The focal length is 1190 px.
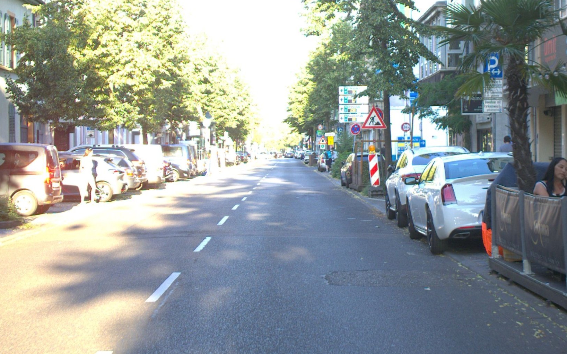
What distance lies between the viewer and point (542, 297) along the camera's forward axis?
12379 mm

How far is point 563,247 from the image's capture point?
1125cm

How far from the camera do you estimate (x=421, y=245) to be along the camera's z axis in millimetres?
19908

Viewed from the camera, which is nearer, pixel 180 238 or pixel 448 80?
pixel 180 238

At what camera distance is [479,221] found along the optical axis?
17.4 meters

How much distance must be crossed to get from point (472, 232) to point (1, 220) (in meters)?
11.5

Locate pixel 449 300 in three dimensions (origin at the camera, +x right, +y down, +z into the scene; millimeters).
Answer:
(1731, 1282, 12405)

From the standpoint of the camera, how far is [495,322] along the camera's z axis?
10.8 metres

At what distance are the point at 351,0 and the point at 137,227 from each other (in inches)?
793

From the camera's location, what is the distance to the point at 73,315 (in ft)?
37.0

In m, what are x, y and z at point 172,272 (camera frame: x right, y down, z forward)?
(-1.42, 1.21, 15.17)

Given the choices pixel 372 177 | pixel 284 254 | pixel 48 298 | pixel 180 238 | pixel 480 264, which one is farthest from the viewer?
pixel 372 177

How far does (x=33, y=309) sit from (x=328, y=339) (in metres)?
3.50

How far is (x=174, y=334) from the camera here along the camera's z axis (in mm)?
10018

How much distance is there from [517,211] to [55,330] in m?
5.76

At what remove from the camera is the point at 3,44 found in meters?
51.3

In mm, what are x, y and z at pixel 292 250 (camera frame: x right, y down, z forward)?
(143, 1137, 18492)

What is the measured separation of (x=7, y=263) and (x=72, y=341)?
25.2 ft

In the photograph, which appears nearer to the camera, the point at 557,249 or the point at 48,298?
the point at 557,249

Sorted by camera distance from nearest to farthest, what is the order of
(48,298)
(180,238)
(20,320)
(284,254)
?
(20,320), (48,298), (284,254), (180,238)

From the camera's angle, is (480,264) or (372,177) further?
(372,177)

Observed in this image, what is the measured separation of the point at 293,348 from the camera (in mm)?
9237

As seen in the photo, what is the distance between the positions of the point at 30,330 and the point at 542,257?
205 inches
